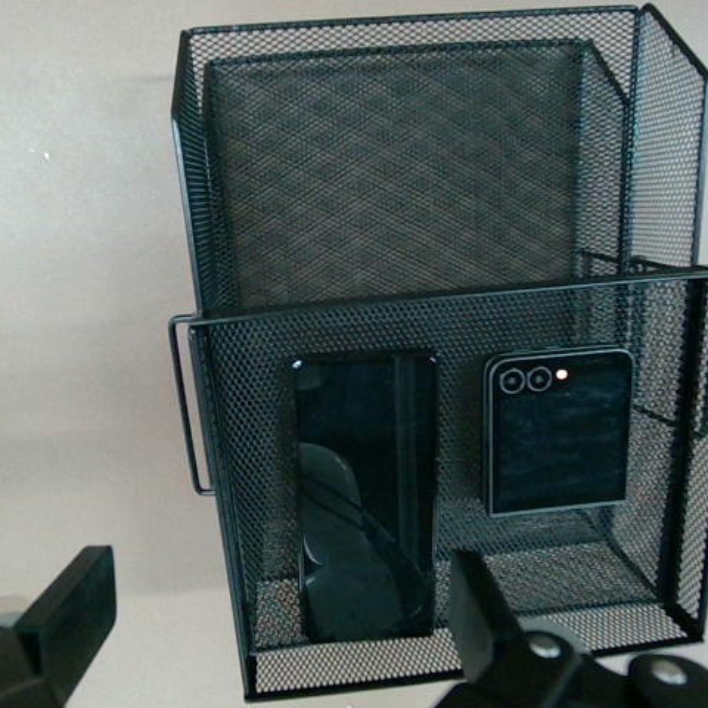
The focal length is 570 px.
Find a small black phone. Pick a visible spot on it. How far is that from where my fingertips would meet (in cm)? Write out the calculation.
Where the fingertips would meet: at (287, 564), depth ≈ 16.4 cm
Small black phone: at (555, 456), depth ≈ 27.9 cm
Forward = object depth - fingertip depth = 27.9 - 16.4 = 11.5 cm
Right of the fingertips ≈ 12.4 cm
Down from the fingertips ≈ -1.1 cm
Total distance = sqrt(forward^2 + right^2 + down^2) = sqrt(11.5^2 + 12.4^2 + (-1.1)^2) = 16.9 cm
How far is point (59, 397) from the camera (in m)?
0.397
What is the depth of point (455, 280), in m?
0.397
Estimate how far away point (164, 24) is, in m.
0.347
